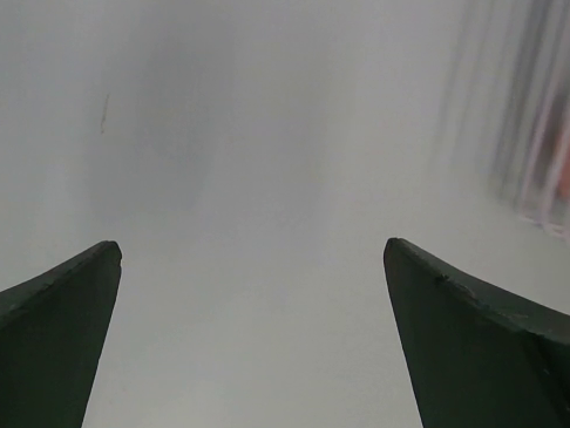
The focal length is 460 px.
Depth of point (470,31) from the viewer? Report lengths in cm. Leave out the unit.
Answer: 31.0
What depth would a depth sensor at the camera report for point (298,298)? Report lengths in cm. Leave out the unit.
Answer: 31.2
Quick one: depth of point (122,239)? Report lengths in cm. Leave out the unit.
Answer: 28.6
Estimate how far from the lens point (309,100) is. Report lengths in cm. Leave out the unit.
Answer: 29.6
